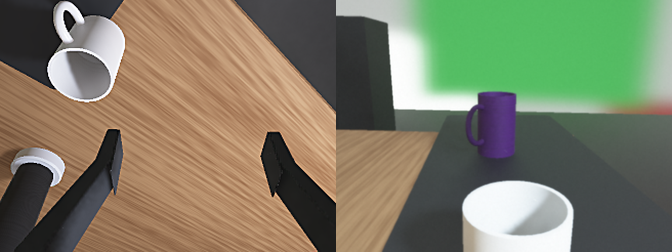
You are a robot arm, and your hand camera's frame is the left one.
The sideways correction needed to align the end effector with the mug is 5.2 in to the left.
